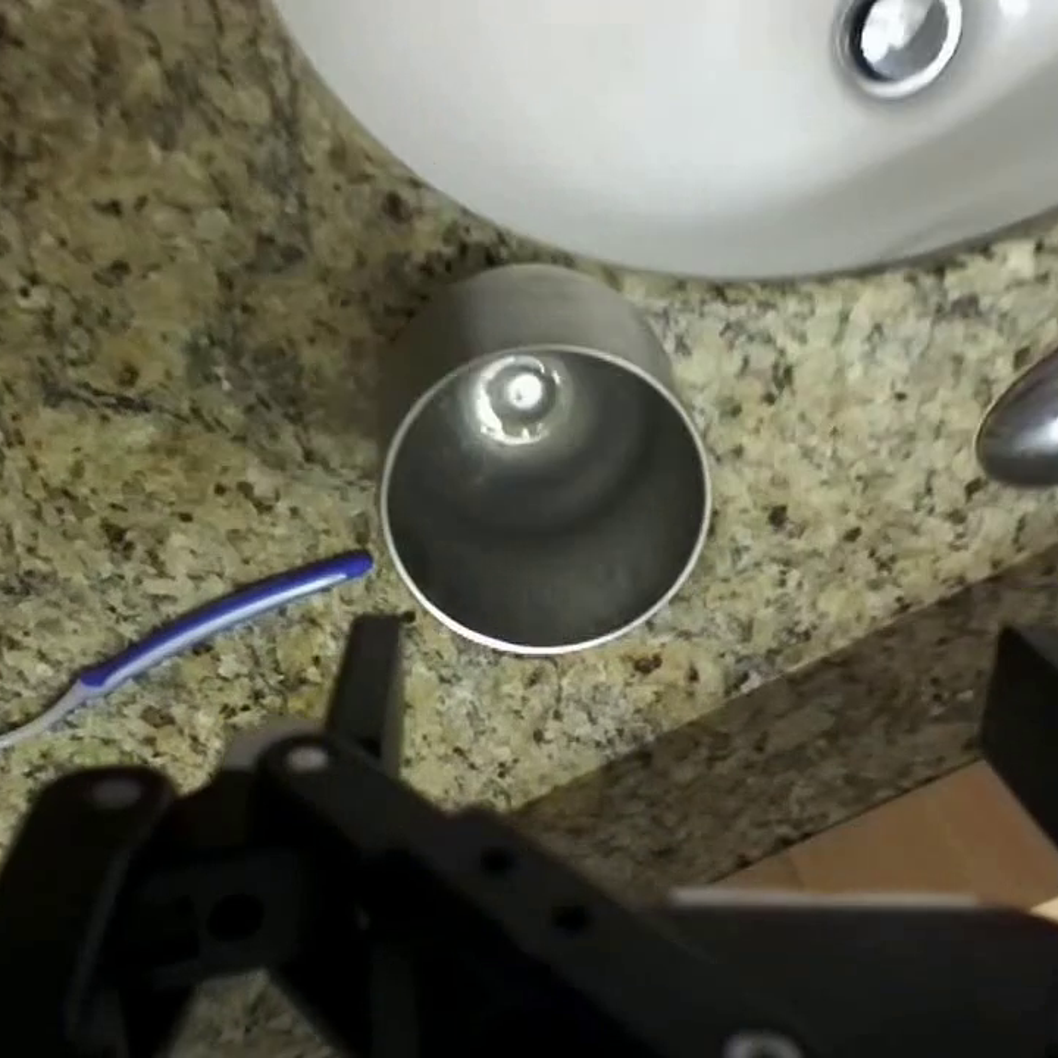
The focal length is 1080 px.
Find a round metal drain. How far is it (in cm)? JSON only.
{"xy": [886, 60], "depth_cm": 32.6}
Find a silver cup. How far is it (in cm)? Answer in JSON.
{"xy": [545, 497], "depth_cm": 33.9}
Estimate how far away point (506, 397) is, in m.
0.34
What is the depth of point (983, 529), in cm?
38.3
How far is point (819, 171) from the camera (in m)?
0.34
